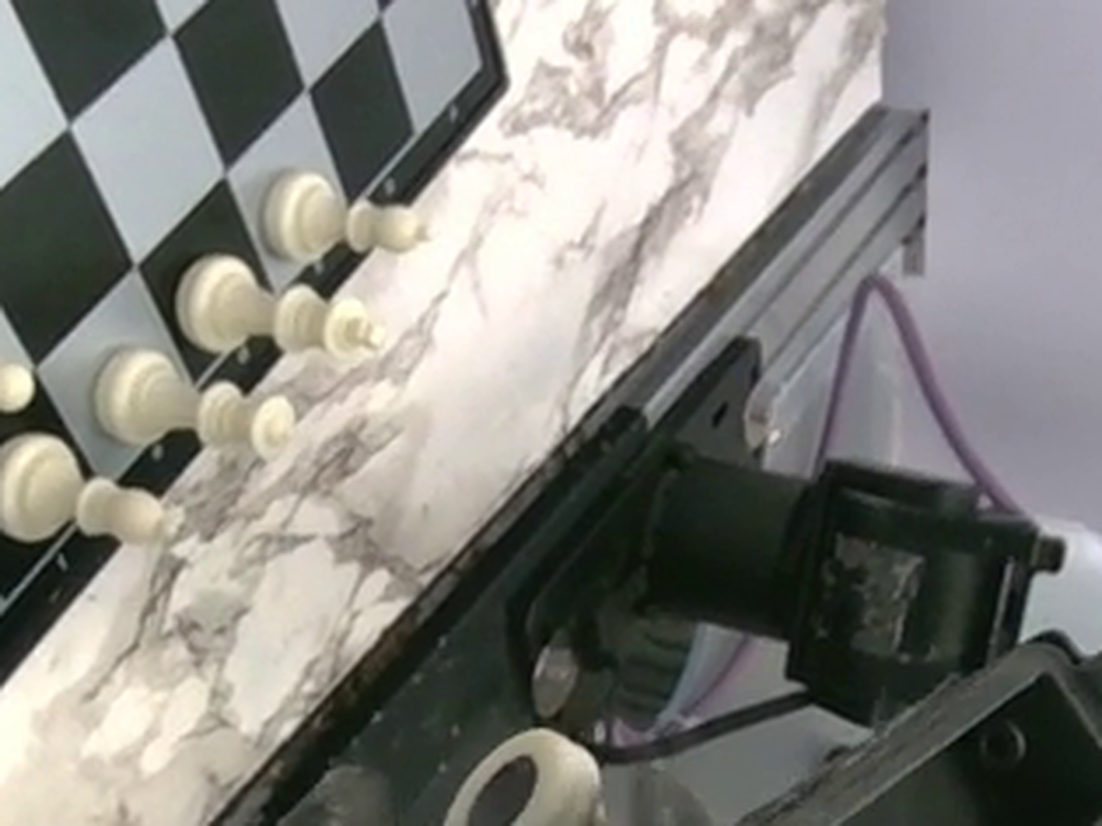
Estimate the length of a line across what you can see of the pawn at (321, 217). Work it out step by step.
Actual span ≈ 3.4 cm
Opposite edges: (264, 217), (418, 217)
Span in pixels = 418 - 264 = 154 px
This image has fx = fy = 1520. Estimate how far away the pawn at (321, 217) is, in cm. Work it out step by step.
Depth = focal length × actual span / span in pixels = 1520 × 3.4 / 154 = 33.6 cm
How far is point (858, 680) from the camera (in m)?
0.501
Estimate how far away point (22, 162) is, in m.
0.265
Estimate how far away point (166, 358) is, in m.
0.308
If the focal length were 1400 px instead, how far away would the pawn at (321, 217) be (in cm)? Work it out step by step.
Depth = focal length × actual span / span in pixels = 1400 × 3.4 / 154 = 30.9 cm
